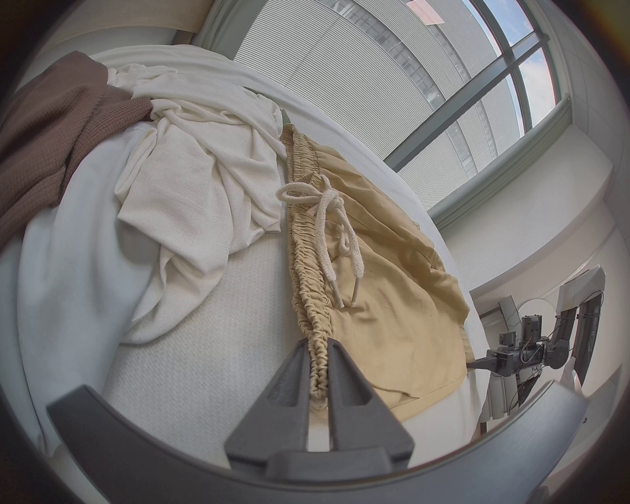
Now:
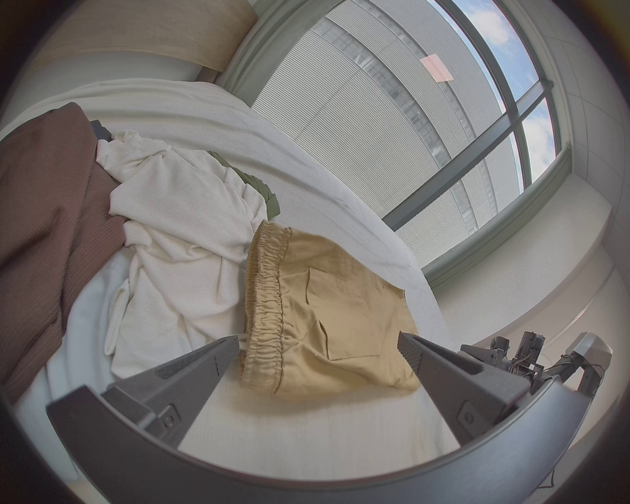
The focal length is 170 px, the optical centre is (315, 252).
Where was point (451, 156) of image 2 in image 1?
[446, 98]
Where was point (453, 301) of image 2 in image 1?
[460, 242]
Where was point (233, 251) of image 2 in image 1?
[264, 124]
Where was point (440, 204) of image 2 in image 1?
[439, 146]
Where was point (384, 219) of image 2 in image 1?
[384, 161]
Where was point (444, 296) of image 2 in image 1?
[451, 237]
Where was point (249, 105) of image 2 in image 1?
[231, 59]
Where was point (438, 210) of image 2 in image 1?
[437, 152]
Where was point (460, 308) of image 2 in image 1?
[464, 251]
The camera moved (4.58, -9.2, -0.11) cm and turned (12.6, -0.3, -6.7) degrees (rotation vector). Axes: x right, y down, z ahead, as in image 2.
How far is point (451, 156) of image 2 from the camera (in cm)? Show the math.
Same point in image 1: (446, 98)
Lens distortion: too large to triangulate
Estimated depth ≈ 100.3 cm
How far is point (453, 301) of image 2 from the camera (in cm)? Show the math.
Same point in image 1: (460, 242)
Lens distortion: too large to triangulate
Estimated depth ≈ 146.8 cm
